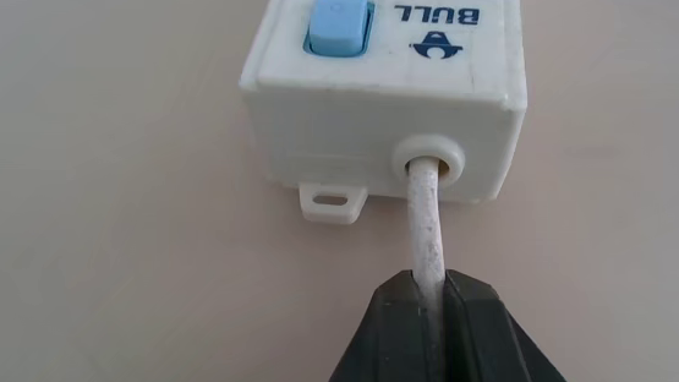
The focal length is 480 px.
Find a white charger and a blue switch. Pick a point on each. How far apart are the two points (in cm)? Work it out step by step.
White charger: at (385, 60), depth ≈ 10.3 cm
Blue switch: at (339, 22), depth ≈ 10.4 cm
Difference in the image plane ≈ 1.3 cm
Depth difference = 10.4 − 10.3 = 0.1 cm
Total distance = √(difference in the image plane² + depth difference²) = √(1.3² + 0.1²) = 1.3 cm
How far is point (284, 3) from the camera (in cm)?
11.5
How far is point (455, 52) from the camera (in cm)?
10.4
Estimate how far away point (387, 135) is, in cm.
10.7
